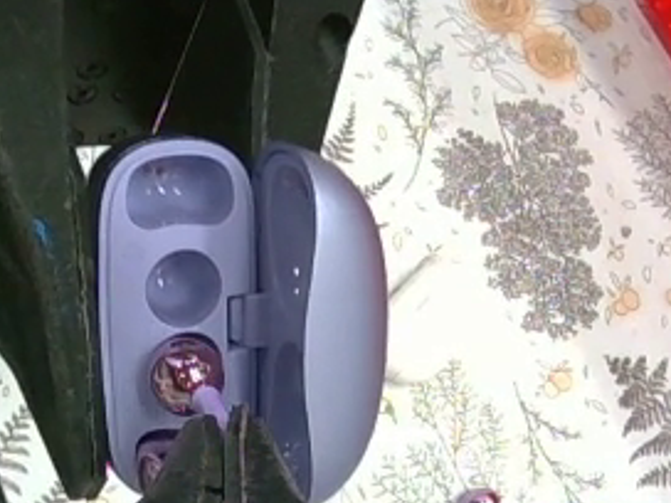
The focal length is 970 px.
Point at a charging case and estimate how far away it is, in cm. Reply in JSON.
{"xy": [265, 265], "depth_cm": 16.6}
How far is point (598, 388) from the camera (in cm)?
48.2
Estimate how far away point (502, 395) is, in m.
0.474
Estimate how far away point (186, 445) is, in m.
0.129
